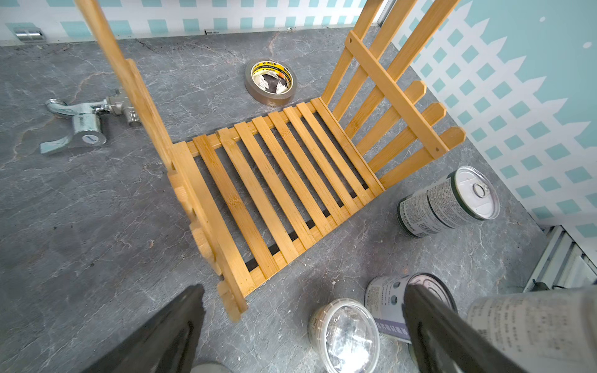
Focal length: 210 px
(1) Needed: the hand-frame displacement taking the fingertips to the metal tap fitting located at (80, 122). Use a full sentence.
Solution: To bring the fingertips to the metal tap fitting located at (80, 122), the gripper must move 0.269 m left, 0.032 m up and 0.194 m forward.
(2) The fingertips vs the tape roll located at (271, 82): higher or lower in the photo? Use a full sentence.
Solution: The fingertips are lower in the photo.
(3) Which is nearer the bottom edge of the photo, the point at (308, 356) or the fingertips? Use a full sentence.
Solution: The point at (308, 356) is closer to the bottom edge than the fingertips.
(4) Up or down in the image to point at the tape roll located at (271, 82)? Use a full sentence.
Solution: In my own camera frame, to point at the tape roll located at (271, 82) I have to go up.
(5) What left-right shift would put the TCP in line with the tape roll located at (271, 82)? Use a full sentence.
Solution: Measured left/right from the fingertips, the tape roll located at (271, 82) sits 0.058 m left.
